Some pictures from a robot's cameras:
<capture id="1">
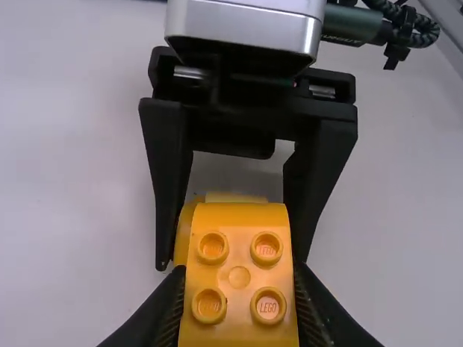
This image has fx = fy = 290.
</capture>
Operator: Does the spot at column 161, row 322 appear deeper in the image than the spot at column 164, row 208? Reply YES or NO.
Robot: NO
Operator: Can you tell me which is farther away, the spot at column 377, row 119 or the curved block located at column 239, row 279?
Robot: spot at column 377, row 119
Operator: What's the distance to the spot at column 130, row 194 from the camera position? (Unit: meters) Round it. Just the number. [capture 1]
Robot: 0.19
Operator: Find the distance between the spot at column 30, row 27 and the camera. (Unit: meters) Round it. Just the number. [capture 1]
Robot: 0.31
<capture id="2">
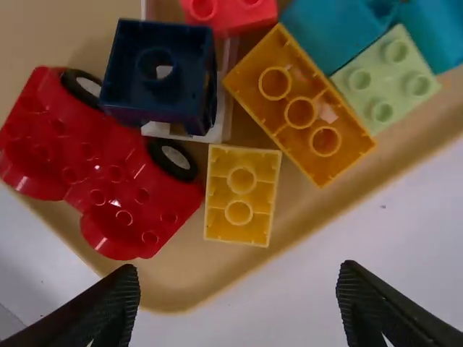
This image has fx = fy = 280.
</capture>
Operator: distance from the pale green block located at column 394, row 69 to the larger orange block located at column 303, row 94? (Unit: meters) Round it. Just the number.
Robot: 0.04
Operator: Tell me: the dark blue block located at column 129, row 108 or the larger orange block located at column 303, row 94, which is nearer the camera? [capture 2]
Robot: dark blue block
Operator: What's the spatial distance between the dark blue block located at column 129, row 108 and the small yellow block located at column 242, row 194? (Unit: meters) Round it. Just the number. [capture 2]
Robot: 0.06
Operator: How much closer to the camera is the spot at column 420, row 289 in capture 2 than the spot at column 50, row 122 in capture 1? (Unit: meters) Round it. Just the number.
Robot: 0.06
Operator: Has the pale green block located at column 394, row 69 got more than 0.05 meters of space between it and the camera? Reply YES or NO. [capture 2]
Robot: YES
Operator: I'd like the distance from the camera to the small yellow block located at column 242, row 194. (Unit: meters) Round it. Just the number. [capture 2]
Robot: 0.13
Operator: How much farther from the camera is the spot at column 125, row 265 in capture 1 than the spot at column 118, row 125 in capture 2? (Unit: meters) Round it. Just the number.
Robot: 0.03
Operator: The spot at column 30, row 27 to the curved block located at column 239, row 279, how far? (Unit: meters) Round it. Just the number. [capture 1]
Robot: 0.36
